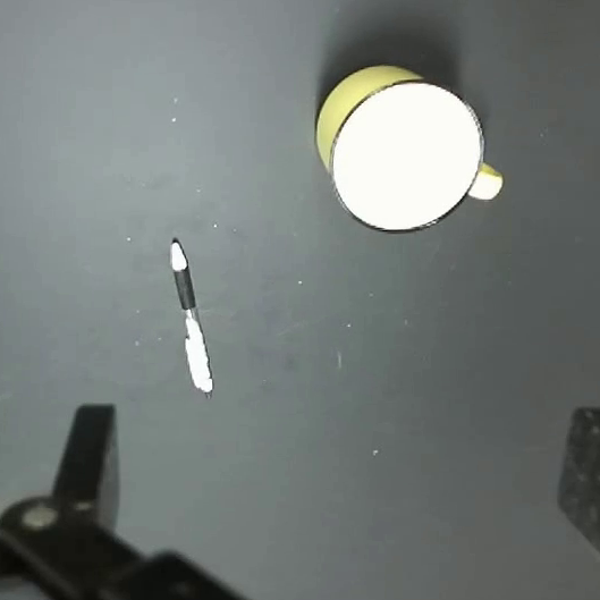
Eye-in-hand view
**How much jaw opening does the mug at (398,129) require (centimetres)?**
The mug at (398,129): about 9.3 cm.

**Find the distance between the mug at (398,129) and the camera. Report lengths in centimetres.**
The depth is 51.0 cm.

